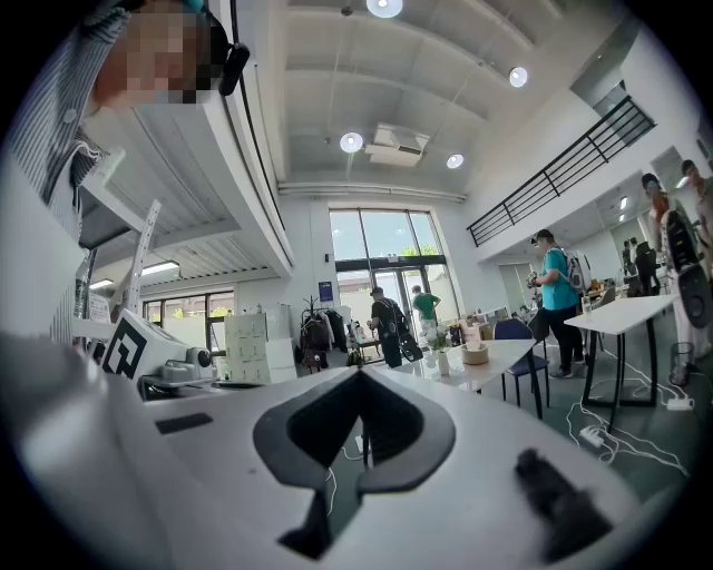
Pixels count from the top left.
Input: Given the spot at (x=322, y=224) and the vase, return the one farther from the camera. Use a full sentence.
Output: In this photo, of the spot at (x=322, y=224) and the vase, the more distant one is the spot at (x=322, y=224).
